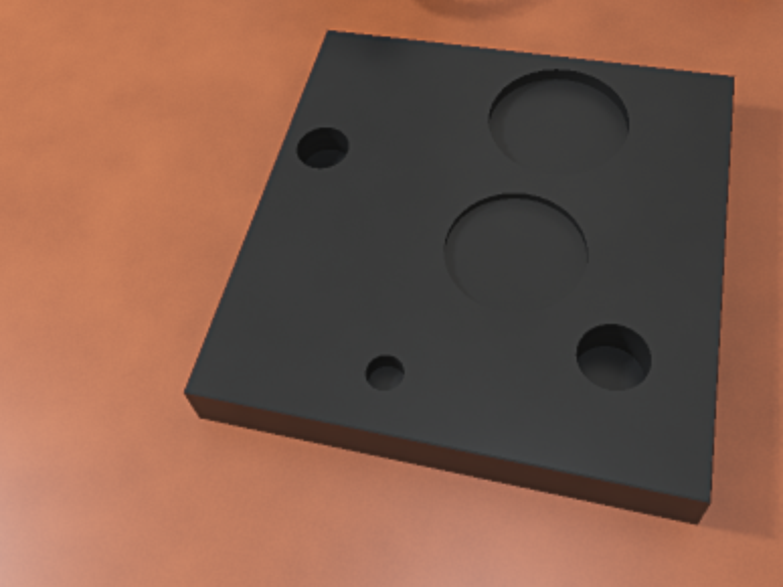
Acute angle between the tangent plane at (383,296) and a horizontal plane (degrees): 0
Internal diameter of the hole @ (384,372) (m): 0.011
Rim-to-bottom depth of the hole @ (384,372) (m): 0.008
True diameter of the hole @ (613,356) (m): 0.021
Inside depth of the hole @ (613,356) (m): 0.014
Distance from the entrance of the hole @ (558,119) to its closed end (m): 0.005
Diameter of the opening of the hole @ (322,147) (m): 0.018
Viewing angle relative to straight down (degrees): 31
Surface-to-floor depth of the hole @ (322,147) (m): 0.012
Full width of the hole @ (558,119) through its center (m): 0.047
